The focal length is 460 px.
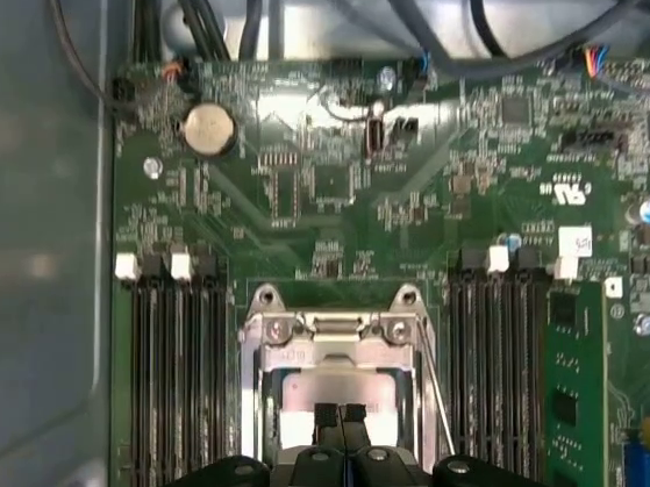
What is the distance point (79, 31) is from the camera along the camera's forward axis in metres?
0.16

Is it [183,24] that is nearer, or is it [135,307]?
[135,307]

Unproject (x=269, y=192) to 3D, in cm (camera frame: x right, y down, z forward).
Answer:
(-2.2, -2.0, 18.4)

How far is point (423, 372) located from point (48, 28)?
0.18 metres

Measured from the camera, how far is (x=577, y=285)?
15.9 centimetres

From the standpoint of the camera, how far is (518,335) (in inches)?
7.02

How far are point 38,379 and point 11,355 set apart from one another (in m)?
0.02

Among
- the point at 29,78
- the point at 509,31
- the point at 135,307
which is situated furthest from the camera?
the point at 509,31

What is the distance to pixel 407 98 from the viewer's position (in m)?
0.19

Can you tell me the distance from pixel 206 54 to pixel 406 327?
14.1 centimetres

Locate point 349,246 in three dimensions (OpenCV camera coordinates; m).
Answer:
(0.010, 0.001, 0.183)

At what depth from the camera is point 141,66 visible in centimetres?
18.6

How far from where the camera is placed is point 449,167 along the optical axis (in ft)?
0.61

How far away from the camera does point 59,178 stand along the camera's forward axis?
0.15 m

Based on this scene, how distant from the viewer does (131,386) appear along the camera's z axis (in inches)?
7.00

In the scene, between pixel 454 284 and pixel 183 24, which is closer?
pixel 454 284

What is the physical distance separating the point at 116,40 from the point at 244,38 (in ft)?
0.17

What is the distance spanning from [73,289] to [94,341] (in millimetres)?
25

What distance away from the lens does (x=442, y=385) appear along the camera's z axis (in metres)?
0.18

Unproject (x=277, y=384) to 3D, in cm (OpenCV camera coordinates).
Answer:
(-1.8, 5.4, 17.5)

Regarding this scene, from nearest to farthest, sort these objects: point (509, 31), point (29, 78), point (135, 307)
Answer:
1. point (29, 78)
2. point (135, 307)
3. point (509, 31)

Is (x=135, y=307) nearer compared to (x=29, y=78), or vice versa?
(x=29, y=78)

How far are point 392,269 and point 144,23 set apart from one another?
152mm
